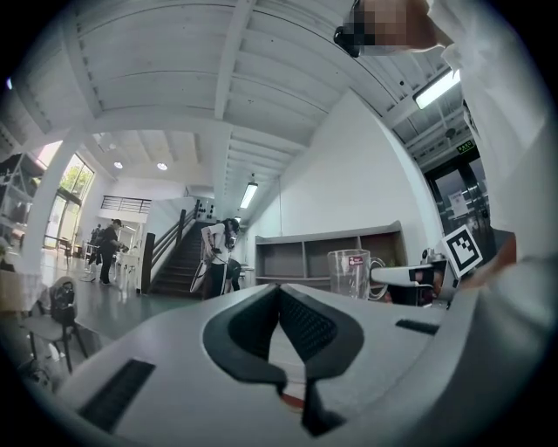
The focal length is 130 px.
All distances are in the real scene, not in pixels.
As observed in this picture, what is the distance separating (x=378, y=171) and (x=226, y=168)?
96.13 inches

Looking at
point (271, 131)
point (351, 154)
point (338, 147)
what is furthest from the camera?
point (271, 131)

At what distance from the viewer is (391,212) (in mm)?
713

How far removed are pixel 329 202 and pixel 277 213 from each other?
143.5 cm

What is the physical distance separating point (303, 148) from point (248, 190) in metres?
1.35

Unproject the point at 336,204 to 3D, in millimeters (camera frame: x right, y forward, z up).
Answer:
(580, 1213, 157)

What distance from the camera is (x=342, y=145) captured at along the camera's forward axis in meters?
1.17

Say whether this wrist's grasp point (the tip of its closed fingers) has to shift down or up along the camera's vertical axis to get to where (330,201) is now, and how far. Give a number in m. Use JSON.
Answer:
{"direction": "up", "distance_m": 0.256}

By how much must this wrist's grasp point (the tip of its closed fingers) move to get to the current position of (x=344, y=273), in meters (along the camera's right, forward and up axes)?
(0.108, 0.094, -0.038)

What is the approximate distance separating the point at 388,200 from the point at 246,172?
2.49 metres

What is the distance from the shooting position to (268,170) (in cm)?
257.6

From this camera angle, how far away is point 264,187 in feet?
10.38

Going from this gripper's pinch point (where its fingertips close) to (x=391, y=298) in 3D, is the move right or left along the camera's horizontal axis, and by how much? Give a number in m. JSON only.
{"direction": "right", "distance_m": 0.202}

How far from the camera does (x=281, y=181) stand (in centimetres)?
267.3

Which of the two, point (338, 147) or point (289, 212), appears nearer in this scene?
point (338, 147)

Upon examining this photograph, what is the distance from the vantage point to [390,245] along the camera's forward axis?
0.64m

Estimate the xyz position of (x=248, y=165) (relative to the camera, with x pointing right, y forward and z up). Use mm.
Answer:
(-568, 2393, 1070)

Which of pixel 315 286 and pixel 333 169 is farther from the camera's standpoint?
pixel 333 169

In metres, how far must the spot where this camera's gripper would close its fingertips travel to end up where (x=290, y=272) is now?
0.79

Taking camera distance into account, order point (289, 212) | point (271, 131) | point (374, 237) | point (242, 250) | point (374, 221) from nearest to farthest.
point (374, 237) → point (374, 221) → point (271, 131) → point (289, 212) → point (242, 250)

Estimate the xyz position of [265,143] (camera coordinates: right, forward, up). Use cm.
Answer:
(-19.4, 193.8, 124.6)

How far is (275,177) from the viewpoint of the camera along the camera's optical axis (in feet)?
9.22

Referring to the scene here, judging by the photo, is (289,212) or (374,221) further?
(289,212)

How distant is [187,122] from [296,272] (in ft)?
6.45

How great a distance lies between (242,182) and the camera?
2914 mm

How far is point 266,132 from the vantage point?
151.3 centimetres

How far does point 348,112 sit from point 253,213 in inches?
164.32
